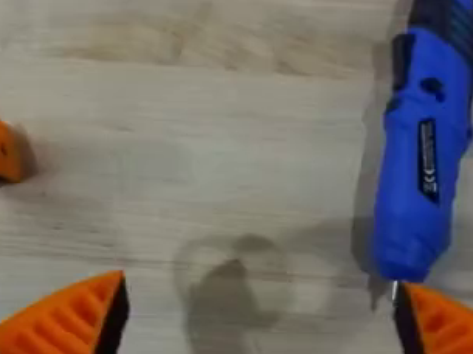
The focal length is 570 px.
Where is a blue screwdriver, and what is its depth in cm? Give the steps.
Position in the image: (439, 45)
Opposite edges: (386, 127), (470, 136)
Size in pixels = sqrt((470 - 386)^2 + (136 - 127)^2) = 84 px
Real size: about 5.1 cm
Distance = focal length * real size / size in pixels = 570 * 5.1 / 84 = 34.6 cm
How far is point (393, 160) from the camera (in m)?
0.338
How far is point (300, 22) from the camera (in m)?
0.379
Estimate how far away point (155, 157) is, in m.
0.382
